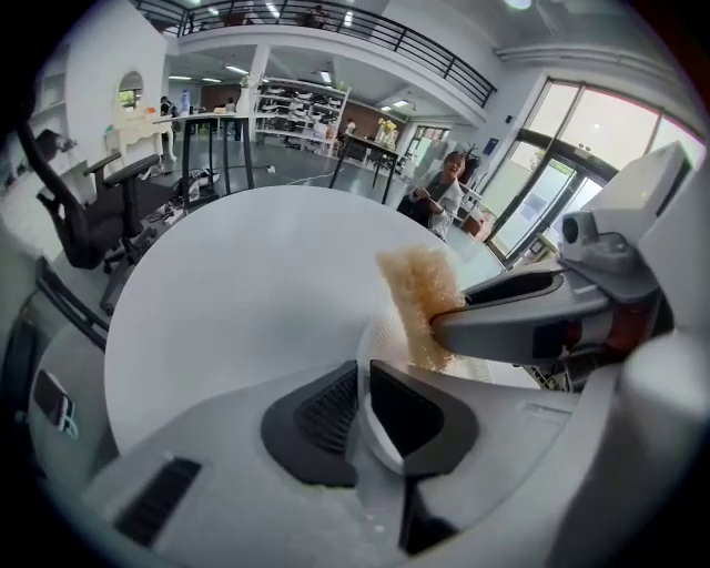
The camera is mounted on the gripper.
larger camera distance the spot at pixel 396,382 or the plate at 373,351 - the plate at 373,351
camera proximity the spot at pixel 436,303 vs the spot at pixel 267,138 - the spot at pixel 436,303
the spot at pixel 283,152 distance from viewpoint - 2.475 meters
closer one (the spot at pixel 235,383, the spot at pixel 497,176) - the spot at pixel 235,383
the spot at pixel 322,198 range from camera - 0.263 meters
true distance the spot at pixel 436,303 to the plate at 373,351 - 0.055 meters
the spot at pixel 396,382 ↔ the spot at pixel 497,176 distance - 4.129 meters
